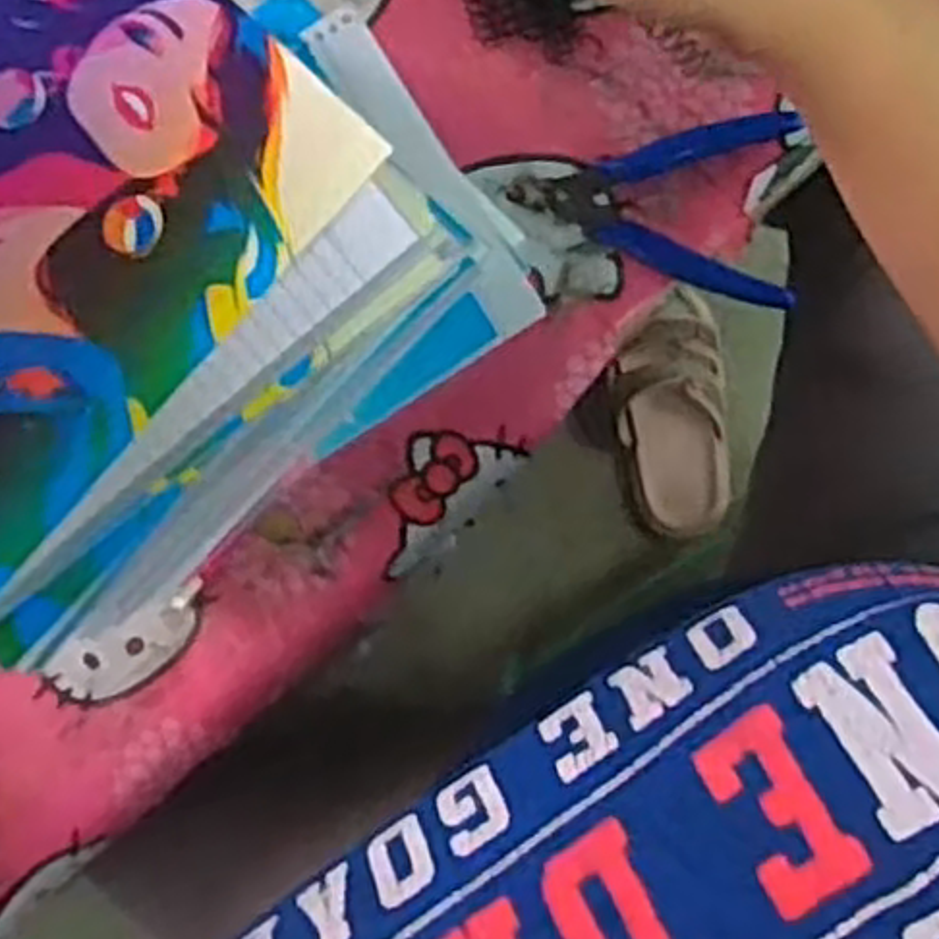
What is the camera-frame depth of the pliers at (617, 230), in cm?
56.1
